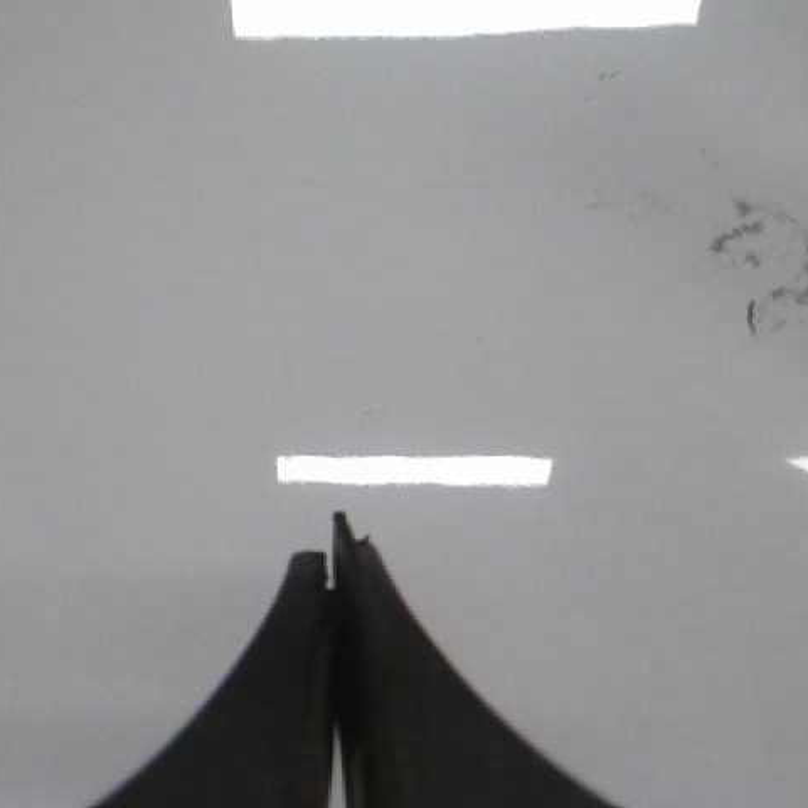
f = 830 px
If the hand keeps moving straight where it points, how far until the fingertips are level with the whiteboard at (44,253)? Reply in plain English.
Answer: 0.251 metres in the pointing direction.
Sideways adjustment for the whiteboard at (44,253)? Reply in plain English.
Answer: Should be 0.123 metres to the left.
